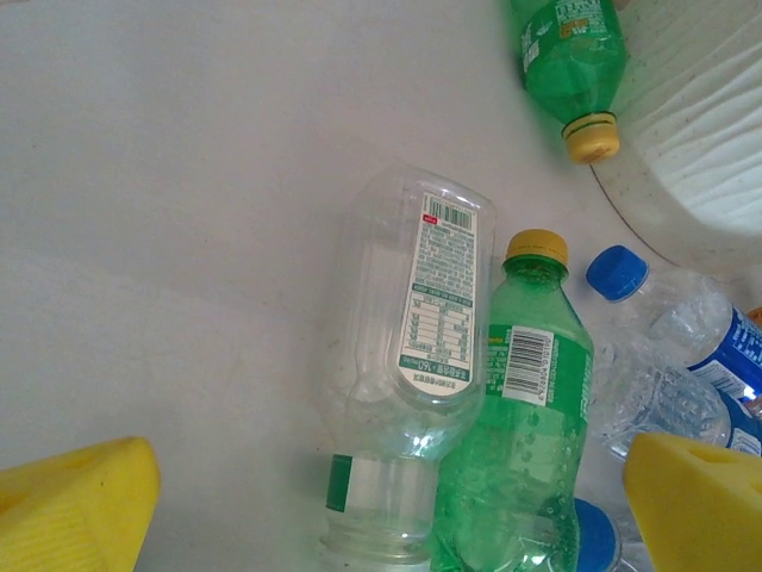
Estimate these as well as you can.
Which side of centre, right or left, is the only one the yellow cap at (591,136) is present in?
Answer:
right
Measuring sideways from the green bottle at (569,38), which edge of the frame, right or left, could a ruler reach only in the longest distance?
Answer:
left
Which side border of the image, right or left, has more space between it and the yellow cap at (591,136)?
Answer:
left
